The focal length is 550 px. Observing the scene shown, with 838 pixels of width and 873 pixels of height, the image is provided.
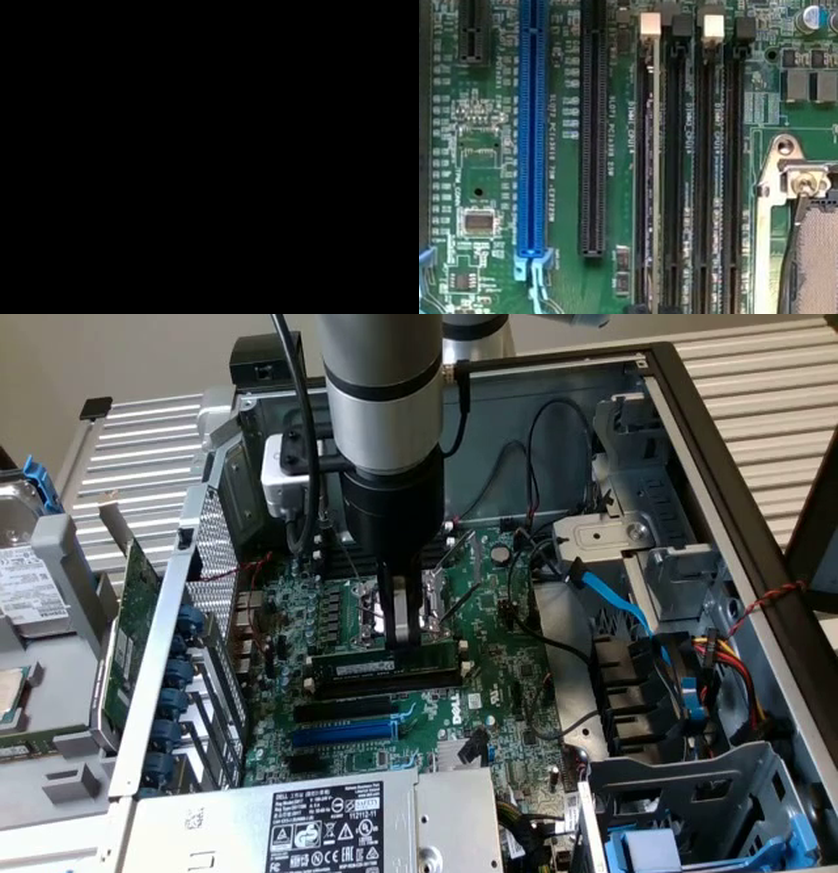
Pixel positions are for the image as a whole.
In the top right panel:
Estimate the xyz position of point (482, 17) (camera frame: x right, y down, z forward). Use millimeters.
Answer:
(-49, -47, 181)

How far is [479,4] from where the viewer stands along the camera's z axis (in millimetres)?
180

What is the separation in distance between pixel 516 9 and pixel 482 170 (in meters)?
0.058

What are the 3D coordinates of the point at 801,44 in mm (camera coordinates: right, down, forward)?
(61, -40, 195)

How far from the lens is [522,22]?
181 mm

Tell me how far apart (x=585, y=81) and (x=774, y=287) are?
98 millimetres

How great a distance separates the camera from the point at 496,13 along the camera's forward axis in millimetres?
188

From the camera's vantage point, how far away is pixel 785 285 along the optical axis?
19.8 cm

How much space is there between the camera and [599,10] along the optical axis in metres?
0.181

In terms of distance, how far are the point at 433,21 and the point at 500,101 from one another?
36mm

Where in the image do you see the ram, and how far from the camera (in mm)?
[649, 180], 194 mm

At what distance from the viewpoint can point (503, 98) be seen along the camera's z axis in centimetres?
19.0

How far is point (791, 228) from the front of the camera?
19.8 cm

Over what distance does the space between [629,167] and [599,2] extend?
5.8 centimetres

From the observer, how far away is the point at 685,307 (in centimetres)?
19.7
